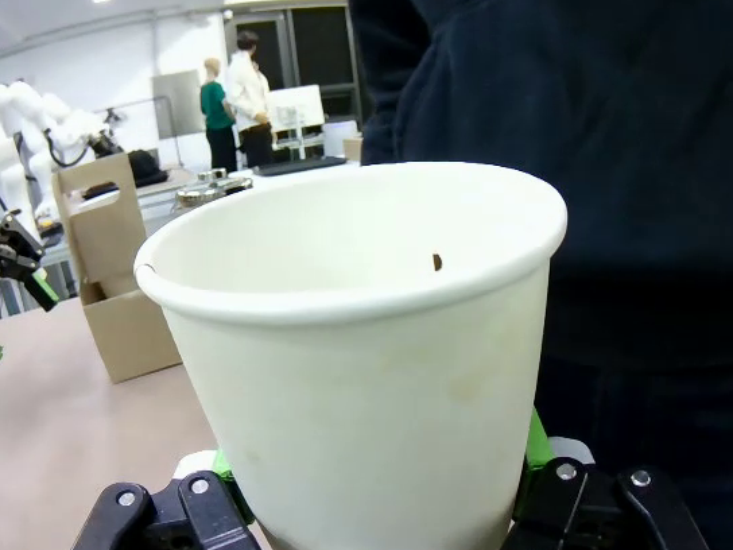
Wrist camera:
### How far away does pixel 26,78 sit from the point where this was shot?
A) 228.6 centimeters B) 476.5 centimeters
B)

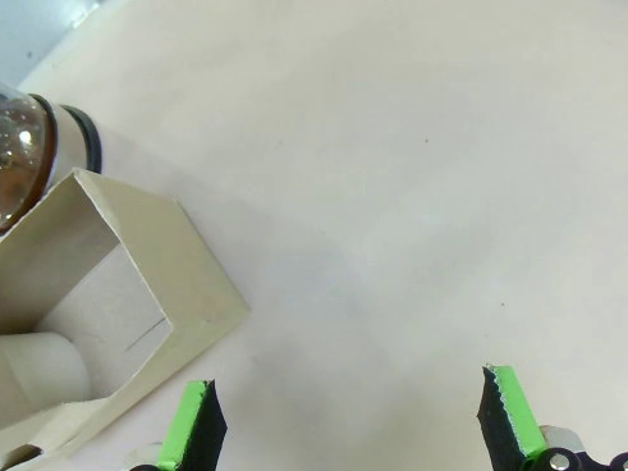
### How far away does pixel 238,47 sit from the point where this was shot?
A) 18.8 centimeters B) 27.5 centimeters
B)

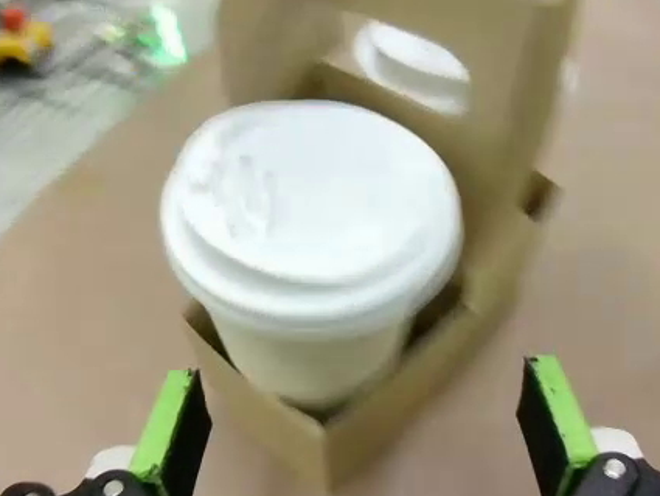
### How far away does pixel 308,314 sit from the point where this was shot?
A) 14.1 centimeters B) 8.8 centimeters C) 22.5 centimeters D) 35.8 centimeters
A)

